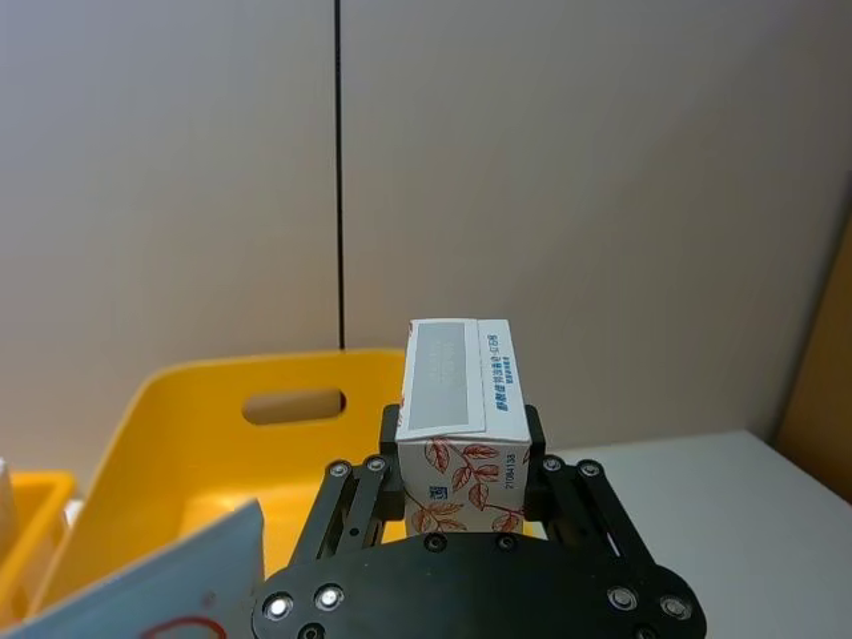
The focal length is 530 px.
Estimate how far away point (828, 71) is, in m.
0.412
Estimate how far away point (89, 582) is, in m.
0.232
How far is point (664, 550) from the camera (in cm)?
39.7
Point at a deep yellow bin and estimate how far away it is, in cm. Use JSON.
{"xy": [184, 459], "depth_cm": 38.9}
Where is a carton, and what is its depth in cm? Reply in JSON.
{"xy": [462, 431], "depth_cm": 14.3}
